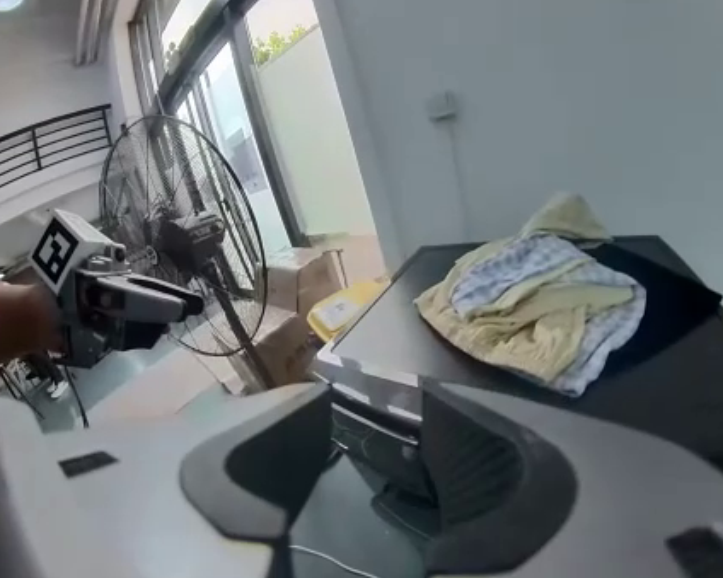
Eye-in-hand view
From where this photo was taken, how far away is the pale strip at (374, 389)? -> I'd say 32.1 centimeters.
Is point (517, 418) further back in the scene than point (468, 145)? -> No.
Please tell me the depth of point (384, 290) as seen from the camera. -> Around 54.8 centimeters.
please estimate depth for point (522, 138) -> Maybe 60.4 centimeters.
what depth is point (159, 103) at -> The depth is 212.4 centimeters.
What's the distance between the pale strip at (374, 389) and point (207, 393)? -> My estimate is 191.8 centimeters.
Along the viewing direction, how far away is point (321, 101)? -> Around 123.6 centimeters.
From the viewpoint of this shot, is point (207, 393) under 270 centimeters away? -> Yes.
